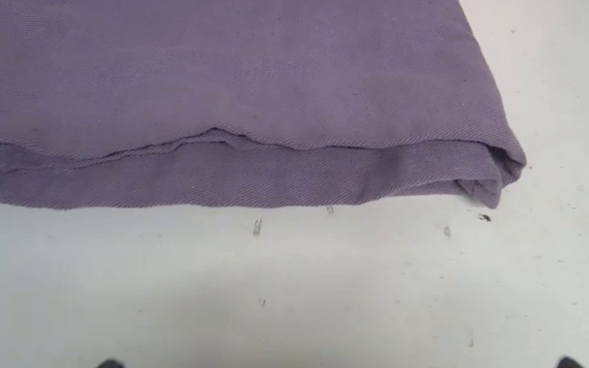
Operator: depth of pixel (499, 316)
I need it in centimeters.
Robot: 19.4 cm
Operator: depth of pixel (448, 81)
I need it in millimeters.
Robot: 233 mm
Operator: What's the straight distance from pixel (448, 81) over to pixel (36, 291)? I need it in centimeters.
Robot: 22.8 cm
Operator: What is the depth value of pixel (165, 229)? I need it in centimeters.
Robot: 23.0 cm
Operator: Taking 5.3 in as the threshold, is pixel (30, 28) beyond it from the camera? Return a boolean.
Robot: true
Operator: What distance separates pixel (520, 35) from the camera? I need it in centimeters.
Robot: 32.3 cm
